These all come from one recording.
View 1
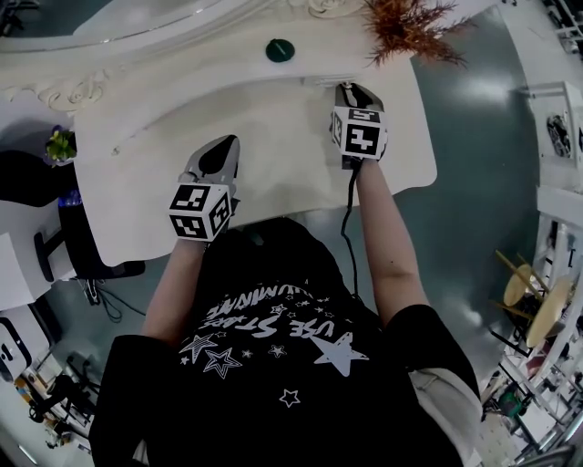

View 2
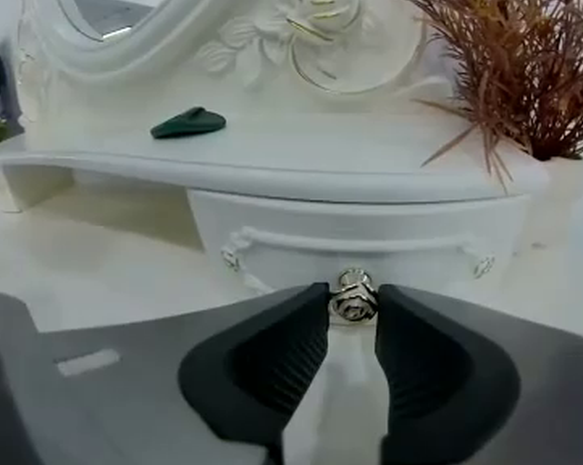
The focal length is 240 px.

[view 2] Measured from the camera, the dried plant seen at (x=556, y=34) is 5.0 cm away.
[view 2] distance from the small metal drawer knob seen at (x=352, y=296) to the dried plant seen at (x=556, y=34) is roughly 17.7 cm
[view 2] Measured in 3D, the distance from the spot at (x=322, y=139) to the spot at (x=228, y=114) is 13.6 cm.
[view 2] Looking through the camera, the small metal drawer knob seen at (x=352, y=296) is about 11.1 cm away.
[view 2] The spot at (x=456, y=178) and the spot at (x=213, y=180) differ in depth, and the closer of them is the spot at (x=456, y=178).
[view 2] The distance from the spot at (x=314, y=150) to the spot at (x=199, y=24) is 18.1 cm.
